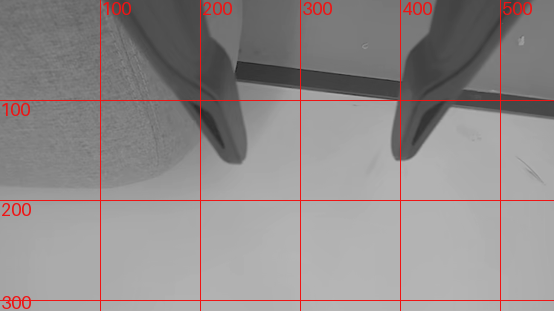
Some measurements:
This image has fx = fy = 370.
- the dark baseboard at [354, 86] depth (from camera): 59.7 centimetres
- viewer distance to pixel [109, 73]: 23.2 centimetres
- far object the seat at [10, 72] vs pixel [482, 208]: pixel [482, 208]
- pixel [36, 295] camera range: 37.7 centimetres
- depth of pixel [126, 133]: 27.4 centimetres
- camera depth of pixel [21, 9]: 19.1 centimetres
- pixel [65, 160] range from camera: 28.7 centimetres
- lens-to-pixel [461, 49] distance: 6.8 centimetres
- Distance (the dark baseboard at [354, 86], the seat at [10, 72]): 46.8 centimetres
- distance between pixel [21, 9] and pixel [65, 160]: 12.5 centimetres
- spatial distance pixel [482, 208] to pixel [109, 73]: 45.4 centimetres
